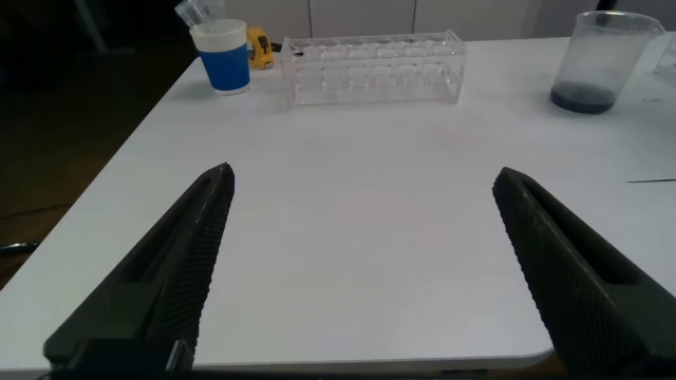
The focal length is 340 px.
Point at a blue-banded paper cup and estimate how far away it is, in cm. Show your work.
Pixel: (222, 43)
Endpoints: (217, 20), (222, 94)
Size in pixels = √((222 − 217)² + (94 − 20)²) = 74 px
Physical size ≈ 10.6 cm
Depth = focal length × physical size ÷ size in pixels = 340 × 10.6 ÷ 74 = 48.7 cm
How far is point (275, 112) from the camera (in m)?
0.464
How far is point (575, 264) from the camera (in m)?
0.078
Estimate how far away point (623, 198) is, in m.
0.309
